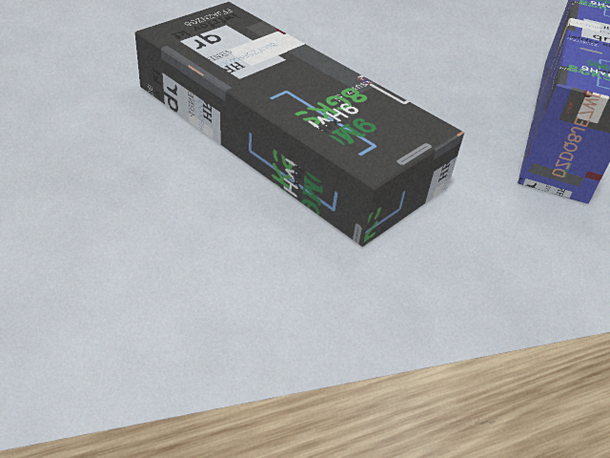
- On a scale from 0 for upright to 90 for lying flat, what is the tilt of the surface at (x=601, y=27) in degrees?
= 90
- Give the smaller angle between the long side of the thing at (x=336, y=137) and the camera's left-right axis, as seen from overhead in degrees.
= 45
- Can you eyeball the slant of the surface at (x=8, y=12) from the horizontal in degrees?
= 0
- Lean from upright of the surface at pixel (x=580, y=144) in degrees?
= 0
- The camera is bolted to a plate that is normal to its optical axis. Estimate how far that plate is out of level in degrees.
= 47
